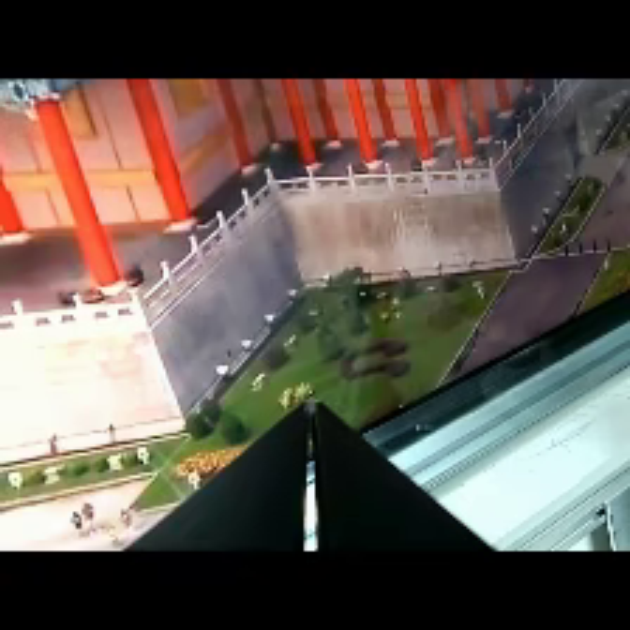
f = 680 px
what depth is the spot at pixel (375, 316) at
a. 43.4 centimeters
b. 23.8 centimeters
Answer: a.
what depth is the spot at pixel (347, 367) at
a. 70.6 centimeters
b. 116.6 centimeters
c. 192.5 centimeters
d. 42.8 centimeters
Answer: d.
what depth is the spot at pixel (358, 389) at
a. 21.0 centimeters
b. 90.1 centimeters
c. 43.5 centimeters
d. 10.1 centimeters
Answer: c.
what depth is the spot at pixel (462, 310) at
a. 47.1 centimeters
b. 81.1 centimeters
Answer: a.
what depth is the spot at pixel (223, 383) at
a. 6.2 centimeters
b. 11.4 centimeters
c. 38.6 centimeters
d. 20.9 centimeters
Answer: c.
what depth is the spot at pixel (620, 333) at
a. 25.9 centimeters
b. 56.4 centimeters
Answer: b.
